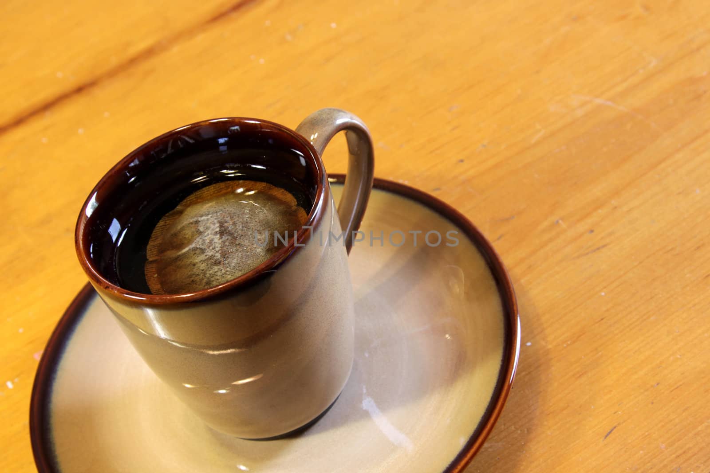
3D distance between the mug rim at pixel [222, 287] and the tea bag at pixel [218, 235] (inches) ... 1.8
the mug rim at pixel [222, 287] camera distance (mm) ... 268
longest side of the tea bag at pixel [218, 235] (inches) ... 2.2
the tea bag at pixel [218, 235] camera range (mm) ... 310
